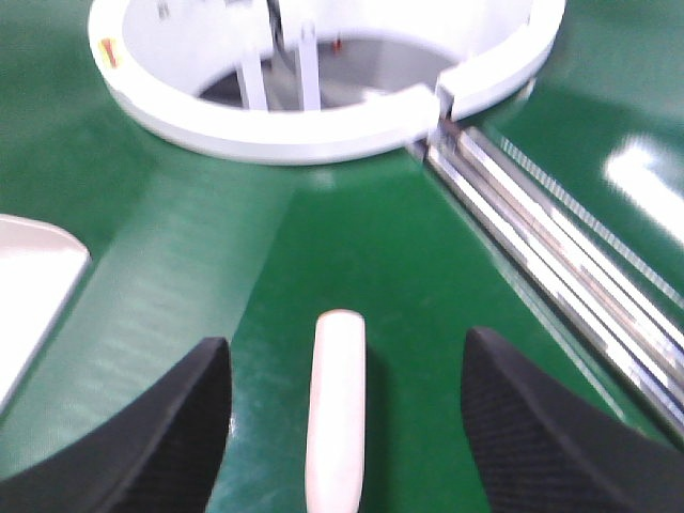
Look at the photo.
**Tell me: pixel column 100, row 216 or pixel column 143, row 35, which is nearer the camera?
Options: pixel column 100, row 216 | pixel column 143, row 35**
pixel column 100, row 216

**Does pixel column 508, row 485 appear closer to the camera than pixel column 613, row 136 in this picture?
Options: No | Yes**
Yes

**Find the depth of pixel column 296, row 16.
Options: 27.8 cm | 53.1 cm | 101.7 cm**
101.7 cm

